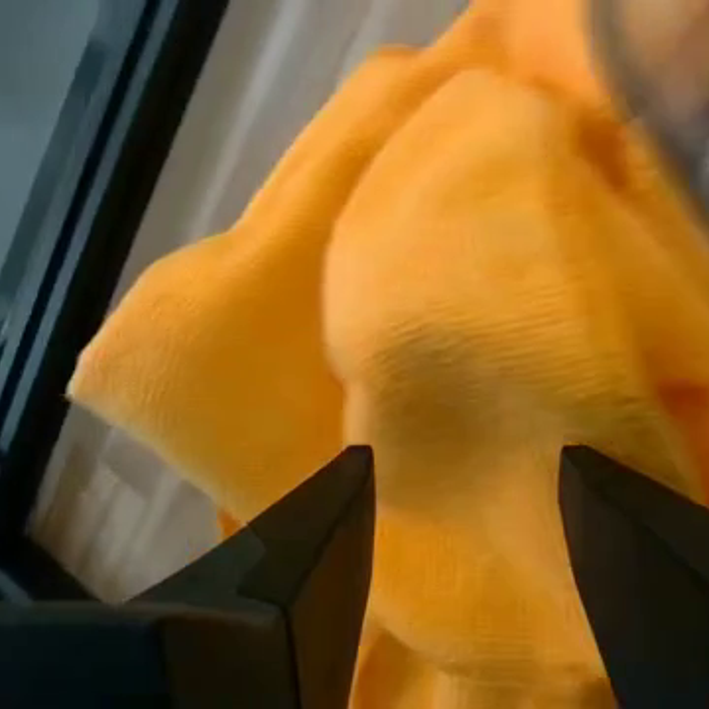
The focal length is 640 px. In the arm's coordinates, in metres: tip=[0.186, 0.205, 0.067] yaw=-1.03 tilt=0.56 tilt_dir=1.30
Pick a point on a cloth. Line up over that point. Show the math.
Cloth: pixel (453, 426)
Going straight down, the gripper lands at: (493, 463)
Offset right in the image ≈ -0.007 m
Offset up in the image ≈ 0.006 m
Image right, in the arm's axes = (cos(yaw), sin(yaw)) = (cos(-1.03), sin(-1.03)) = (0.515, -0.857)
Image up, in the arm's axes = (-sin(yaw), cos(yaw)) = (0.857, 0.515)
Move = offset right · image right + offset up · image up = -0.007 · (0.515, -0.857) + 0.006 · (0.857, 0.515) = (0.002, 0.009) m
New position = tip + move = (0.186, 0.205) + (0.002, 0.009) = (0.188, 0.214) m
Distance to move = √(0.002² + 0.009²) = 0.009 m
Lined up before the move (within 0.02 m)? 0.009 < 0.02, so yes
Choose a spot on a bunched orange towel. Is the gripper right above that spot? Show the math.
Bunched orange towel: pixel (463, 296)
Going straight down, the gripper lands at: (493, 463)
Offset right in the image ≈ -0.002 m
Offset up in the image ≈ 0.030 m
Image right, in the arm's axes = (cos(yaw), sin(yaw)) = (cos(-1.03), sin(-1.03)) = (0.515, -0.857)
Image up, in the arm's axes = (-sin(yaw), cos(yaw)) = (0.857, 0.515)
Move = offset right · image right + offset up · image up = -0.002 · (0.515, -0.857) + 0.030 · (0.857, 0.515) = (0.025, 0.017) m
New position = tip + move = (0.186, 0.205) + (0.025, 0.017) = (0.211, 0.222) m
Distance to move = √(0.025² + 0.017²) = 0.030 m
Lined up (within 0.02 m)? 0.030 ≥ 0.02, so no
